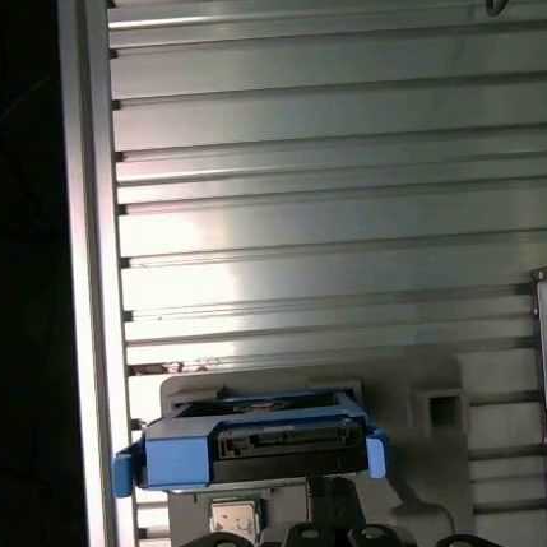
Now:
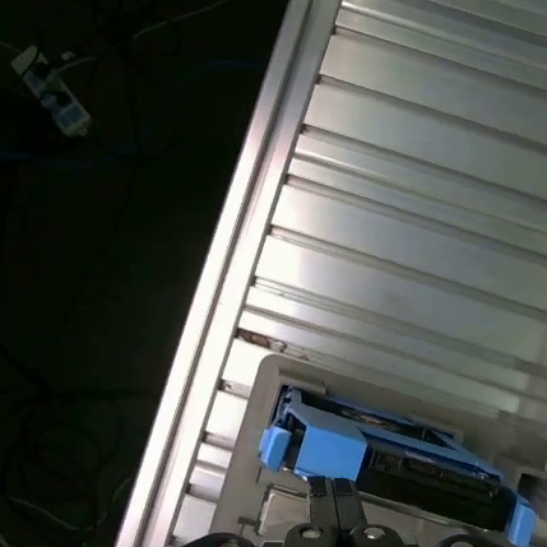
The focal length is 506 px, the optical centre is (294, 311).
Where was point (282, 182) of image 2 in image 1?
[118, 214]
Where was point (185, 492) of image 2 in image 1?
[139, 538]
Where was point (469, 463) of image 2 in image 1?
[338, 414]
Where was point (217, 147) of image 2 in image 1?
hidden
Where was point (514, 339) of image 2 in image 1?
[390, 275]
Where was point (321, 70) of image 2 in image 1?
[114, 95]
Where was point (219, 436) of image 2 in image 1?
hidden
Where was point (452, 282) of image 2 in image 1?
[311, 245]
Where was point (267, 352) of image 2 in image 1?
[164, 378]
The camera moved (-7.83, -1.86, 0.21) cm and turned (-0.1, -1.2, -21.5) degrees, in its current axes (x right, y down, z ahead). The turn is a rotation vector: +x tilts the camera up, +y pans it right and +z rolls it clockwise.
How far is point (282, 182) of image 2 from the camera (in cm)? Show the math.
In image 1: (118, 214)
Lens distortion: small
Without the rotation = (118, 214) rotated by (0.1, 1.2, 21.5) degrees = (177, 158)
Parallax in x = 177 - 282 = -105 px
Pixels from centre = 177 - 294 = -117 px
Depth = (focal length * move right - pixels from centre * move ahead) / parallax = (506 * (-7.83) - (-117) * 0.21) / (-105) = (-3961.98 - (-24.57)) / (-105) = -3937.41 / (-105) = 37.5 cm
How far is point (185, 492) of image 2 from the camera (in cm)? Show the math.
In image 1: (139, 538)
Lens distortion: small
Without the rotation = (139, 538) rotated by (0.1, 1.2, 21.5) degrees = (79, 465)
Parallax in x = 79 - 185 = -106 px
Pixels from centre = 79 - 294 = -215 px
Depth = (focal length * move right - pixels from centre * move ahead) / parallax = (506 * (-7.83) - (-215) * 0.21) / (-106) = (-3961.98 - (-45.15)) / (-106) = -3916.83 / (-106) = 37.0 cm
